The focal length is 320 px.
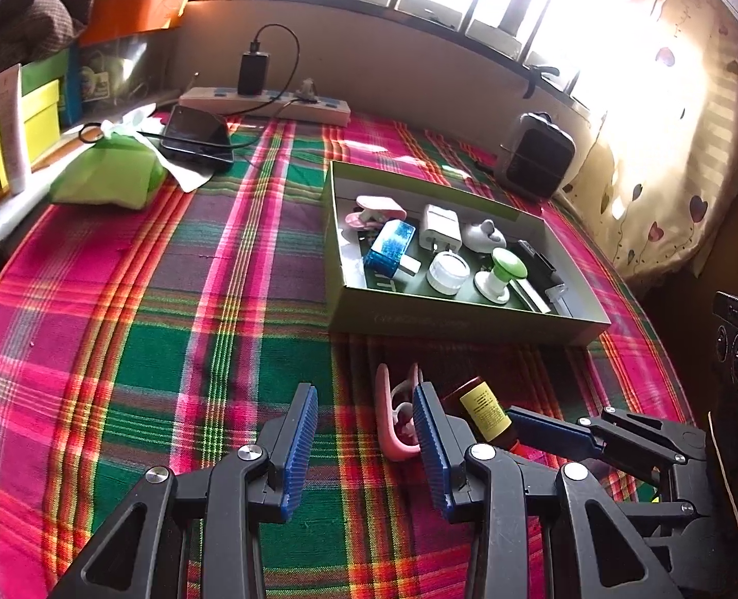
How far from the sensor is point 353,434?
0.141 m

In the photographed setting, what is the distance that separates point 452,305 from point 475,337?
0.143 feet

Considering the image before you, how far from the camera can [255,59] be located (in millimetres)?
333

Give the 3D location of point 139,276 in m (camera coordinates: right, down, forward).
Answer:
(-0.142, -0.015, 0.159)

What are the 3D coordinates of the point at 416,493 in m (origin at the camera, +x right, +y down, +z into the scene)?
(0.023, 0.091, 0.128)

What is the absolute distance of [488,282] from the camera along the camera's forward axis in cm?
24.0

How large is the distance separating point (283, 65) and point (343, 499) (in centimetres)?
64.3

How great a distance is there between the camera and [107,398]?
109mm

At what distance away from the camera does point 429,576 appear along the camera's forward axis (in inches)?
3.94

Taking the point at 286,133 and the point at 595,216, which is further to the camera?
the point at 595,216

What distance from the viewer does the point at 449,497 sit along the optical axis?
65 millimetres

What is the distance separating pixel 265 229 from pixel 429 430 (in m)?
0.184

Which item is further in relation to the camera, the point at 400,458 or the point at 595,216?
the point at 595,216

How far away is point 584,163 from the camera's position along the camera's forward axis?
0.559 meters

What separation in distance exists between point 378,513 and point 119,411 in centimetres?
13.0

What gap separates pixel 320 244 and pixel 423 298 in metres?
0.097

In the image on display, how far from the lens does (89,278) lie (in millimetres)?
143

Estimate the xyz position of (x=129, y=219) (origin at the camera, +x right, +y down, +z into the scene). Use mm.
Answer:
(-181, -63, 185)

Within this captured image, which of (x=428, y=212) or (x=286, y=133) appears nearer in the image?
(x=428, y=212)

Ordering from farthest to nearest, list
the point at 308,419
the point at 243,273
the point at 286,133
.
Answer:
the point at 286,133 > the point at 243,273 > the point at 308,419

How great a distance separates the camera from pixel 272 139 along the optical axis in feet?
1.087

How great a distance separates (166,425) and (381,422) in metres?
0.102

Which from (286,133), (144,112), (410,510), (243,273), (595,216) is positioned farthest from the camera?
(595,216)
